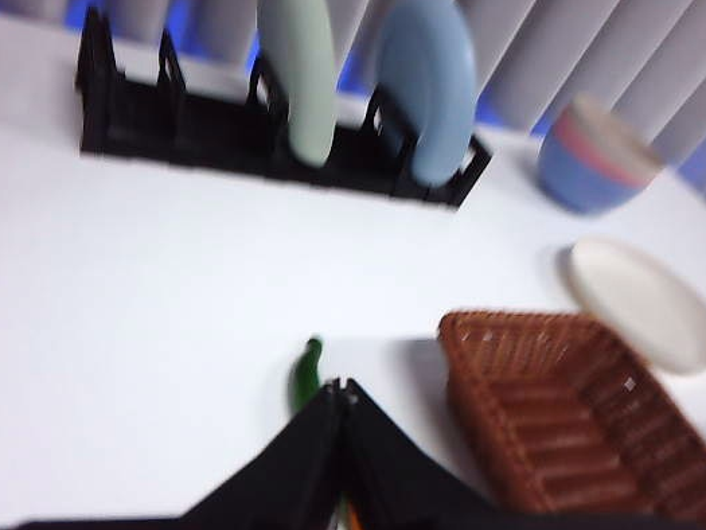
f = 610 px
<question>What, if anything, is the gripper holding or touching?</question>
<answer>Unclear; its tips overlap a slim green object.</answer>
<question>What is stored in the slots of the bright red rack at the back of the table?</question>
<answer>The rack is black; it holds plates.</answer>
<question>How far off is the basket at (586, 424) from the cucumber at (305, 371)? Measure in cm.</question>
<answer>Around 23.8cm.</answer>
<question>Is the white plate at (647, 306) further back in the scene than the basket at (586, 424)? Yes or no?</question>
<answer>Yes.</answer>
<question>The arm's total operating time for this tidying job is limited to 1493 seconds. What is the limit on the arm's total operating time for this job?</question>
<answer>The arm's total operating time is limited to 1493 seconds.</answer>
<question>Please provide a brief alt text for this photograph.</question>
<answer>Gripper above a white table with tableware</answer>
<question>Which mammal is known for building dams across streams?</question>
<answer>The beaver</answer>
